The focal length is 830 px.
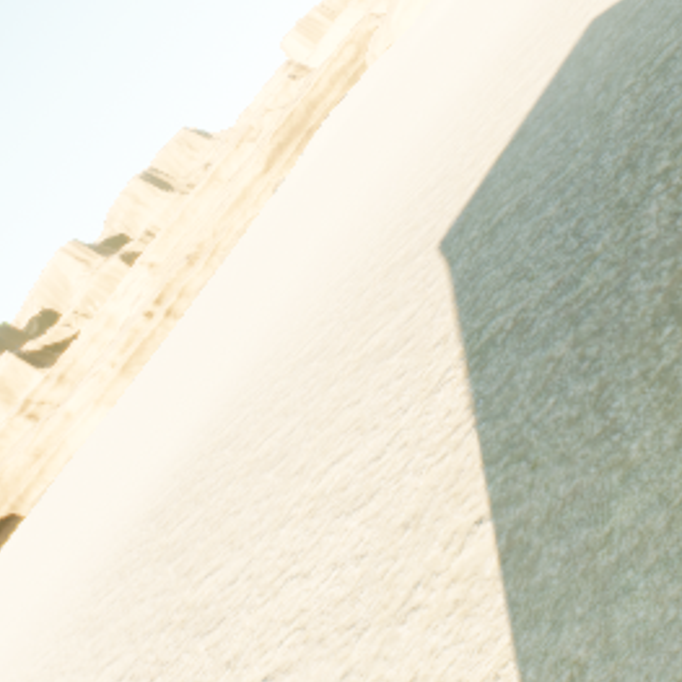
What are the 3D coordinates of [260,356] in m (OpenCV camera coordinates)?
(-2.60, 0.27, 26.66)

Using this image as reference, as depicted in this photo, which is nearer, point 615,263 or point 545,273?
point 615,263

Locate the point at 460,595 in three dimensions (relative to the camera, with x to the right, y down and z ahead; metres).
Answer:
(1.04, 2.17, 8.11)

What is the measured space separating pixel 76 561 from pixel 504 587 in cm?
2711

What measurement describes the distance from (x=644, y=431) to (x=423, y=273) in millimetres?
9341

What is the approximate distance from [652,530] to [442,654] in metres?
2.30

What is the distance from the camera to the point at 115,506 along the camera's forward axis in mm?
32515

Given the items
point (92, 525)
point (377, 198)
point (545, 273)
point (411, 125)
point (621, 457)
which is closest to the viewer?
point (621, 457)

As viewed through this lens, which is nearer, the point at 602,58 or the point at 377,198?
the point at 602,58

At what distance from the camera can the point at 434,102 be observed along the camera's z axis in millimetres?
31443

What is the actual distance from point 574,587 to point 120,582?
17.3 m

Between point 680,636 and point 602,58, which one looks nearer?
point 680,636

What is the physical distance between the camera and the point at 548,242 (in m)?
11.7

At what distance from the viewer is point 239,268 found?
63325mm

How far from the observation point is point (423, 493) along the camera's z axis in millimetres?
10082

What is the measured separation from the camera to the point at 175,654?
14247mm

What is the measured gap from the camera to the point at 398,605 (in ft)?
29.4

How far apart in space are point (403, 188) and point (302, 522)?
13.9 metres

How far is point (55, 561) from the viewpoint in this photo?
37381mm

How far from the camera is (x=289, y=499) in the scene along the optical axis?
14.4 metres

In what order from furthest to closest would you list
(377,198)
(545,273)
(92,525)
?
(92,525) > (377,198) > (545,273)

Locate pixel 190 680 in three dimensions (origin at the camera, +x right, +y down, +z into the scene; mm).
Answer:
(-2198, 4661, 12826)

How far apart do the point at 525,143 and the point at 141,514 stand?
16.6m
